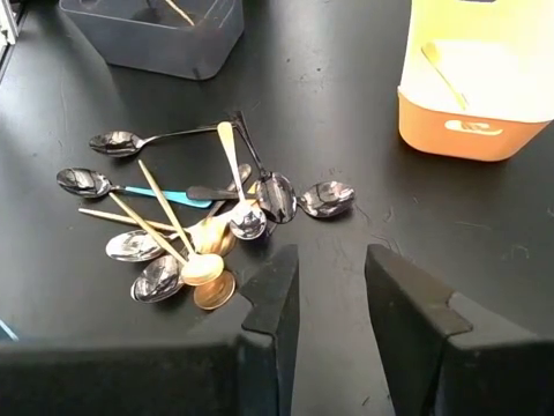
### The spot at pixel (319, 166) vs the spot at pixel (395, 42), which is nearer the lens?
The spot at pixel (319, 166).

### the depth at the spot at pixel (546, 148)?
Approx. 39.4 centimeters.

### Camera distance of the spot at pixel (425, 346)?
Approx. 6.6 centimeters.

### Using depth, how far is the spot at pixel (319, 166) from the spot at pixel (513, 60)?
Approx. 28.6 centimeters.

### Give me the depth of the spot at pixel (473, 52).
Approx. 47.7 centimeters.

### Work out how far the spot at pixel (513, 60) is from the camera's viewpoint.
Approx. 45.0 centimeters.

### camera to the spot at pixel (37, 173) distance pls
Approx. 46.6 centimeters.

